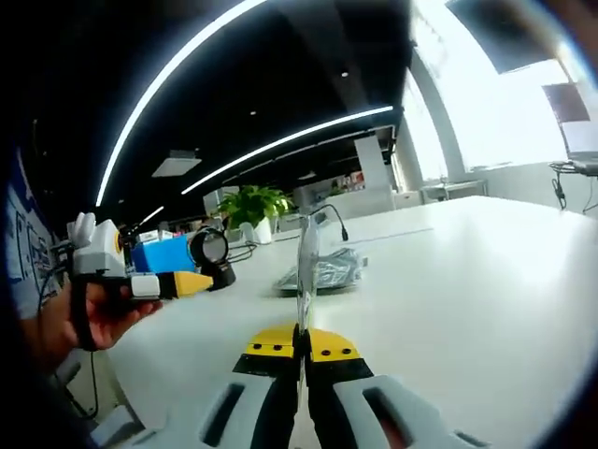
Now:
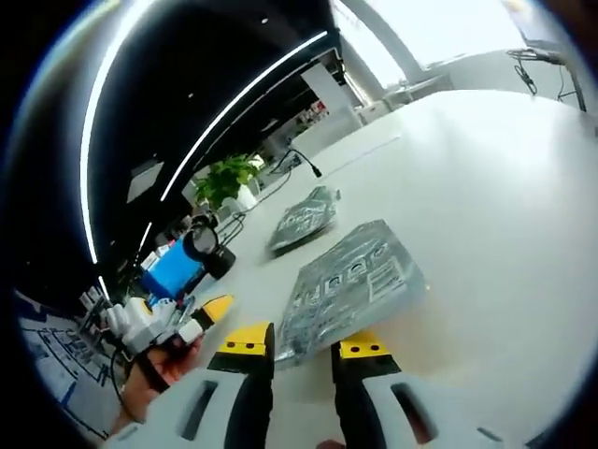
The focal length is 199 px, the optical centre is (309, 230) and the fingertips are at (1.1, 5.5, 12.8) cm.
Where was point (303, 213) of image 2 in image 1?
[324, 267]
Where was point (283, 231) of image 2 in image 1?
[297, 276]
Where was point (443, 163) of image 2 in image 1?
[466, 261]
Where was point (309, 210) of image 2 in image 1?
[331, 267]
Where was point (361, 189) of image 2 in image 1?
[389, 264]
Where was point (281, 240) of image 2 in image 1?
[293, 283]
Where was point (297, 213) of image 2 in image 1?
[318, 265]
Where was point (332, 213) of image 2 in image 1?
[356, 277]
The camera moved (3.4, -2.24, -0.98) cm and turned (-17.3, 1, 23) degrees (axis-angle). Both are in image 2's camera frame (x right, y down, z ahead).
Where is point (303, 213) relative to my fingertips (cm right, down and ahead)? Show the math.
Same point in image 1: (324, 267)
Lens distortion: small
Corrected for the turn = (324, 267) rotated by (17.3, -1, -23) degrees = (322, 200)
Parallax in x = 322 - 303 = 19 px
Pixels from centre = 322 - 309 = 13 px
Depth = (focal length * move right - pixels from centre * move ahead) / parallax = (199 * 3.4 - 13 * (-0.98)) / 19 = (676.6 - (-12.74)) / 19 = 689.34 / 19 = 36.3 cm
Right of the camera = (x - centre x) * depth / focal length = (303 - 309) * 36.3 / 199 = -1.1 cm
Down from the camera = (y - centre y) * depth / focal length = (213 - 230) * 36.3 / 199 = -3.1 cm
Offset = (right, down, depth) - fingertips = (-1.1, -3.1, 36.3) - (1.1, 5.5, 12.8) = (-2.2, -8.6, 23.5) cm
Between the fingers? no
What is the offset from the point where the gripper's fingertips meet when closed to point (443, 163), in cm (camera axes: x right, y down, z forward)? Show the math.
Same point in image 1: (466, 261)
Lens distortion: too large to triangulate
Depth by eye: about 22.0 cm
Right of the camera: about 18.7 cm
Down from the camera: about -9.5 cm
Offset = (right, down, depth) - fingertips = (18.7, -9.5, 22.0) - (1.1, 5.5, 12.8) = (17.6, -15.0, 9.2) cm
Between the fingers? no
